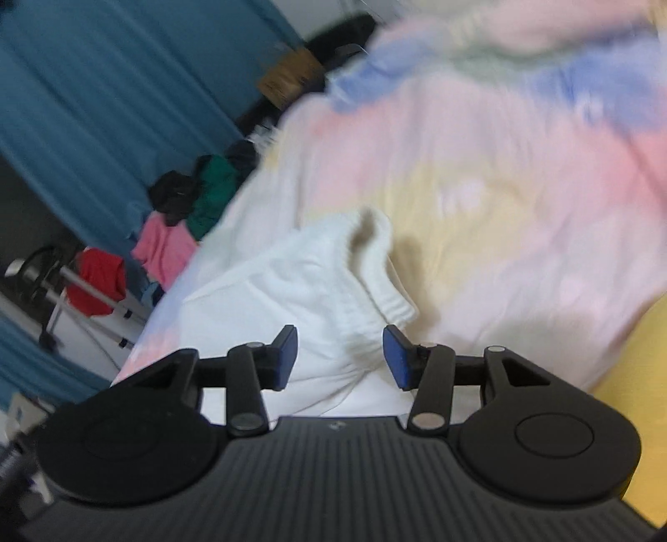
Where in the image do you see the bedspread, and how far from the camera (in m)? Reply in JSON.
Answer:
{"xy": [521, 209], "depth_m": 0.246}

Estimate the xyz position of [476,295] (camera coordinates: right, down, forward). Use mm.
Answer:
(113, 21, 242)

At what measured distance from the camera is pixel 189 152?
148.3 cm

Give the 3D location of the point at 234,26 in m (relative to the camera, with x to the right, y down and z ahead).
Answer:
(-0.648, -1.462, 1.338)

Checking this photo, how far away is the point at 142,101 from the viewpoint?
1247 millimetres

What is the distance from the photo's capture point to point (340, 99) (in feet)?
1.903

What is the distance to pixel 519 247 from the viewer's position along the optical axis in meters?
0.233

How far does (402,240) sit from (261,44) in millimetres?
1849

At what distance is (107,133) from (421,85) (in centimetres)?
165.5

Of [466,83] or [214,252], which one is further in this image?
[214,252]

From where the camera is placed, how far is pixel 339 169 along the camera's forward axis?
1.501 ft

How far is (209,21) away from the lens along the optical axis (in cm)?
125.0

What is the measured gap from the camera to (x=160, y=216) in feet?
4.511

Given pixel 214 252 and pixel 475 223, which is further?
pixel 214 252

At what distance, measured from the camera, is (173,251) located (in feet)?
4.316

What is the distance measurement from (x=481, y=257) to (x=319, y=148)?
1.232 ft

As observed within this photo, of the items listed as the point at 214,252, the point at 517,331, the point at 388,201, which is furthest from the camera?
the point at 214,252

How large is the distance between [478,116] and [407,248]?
0.659 ft
